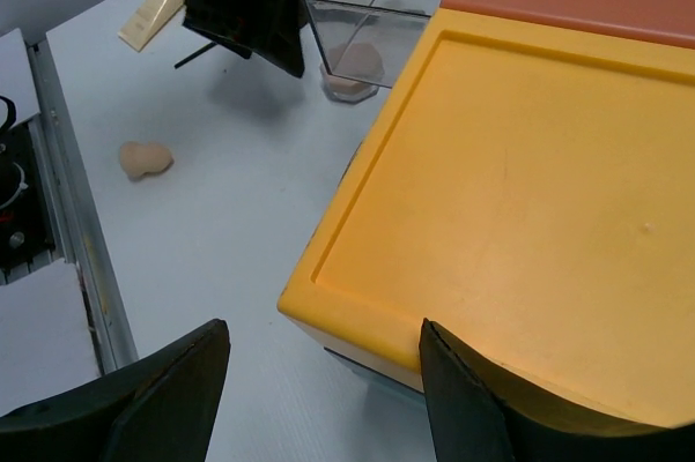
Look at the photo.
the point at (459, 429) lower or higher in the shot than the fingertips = lower
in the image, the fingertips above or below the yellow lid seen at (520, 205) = below
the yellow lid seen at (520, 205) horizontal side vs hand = right
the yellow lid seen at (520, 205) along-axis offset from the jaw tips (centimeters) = 5.0
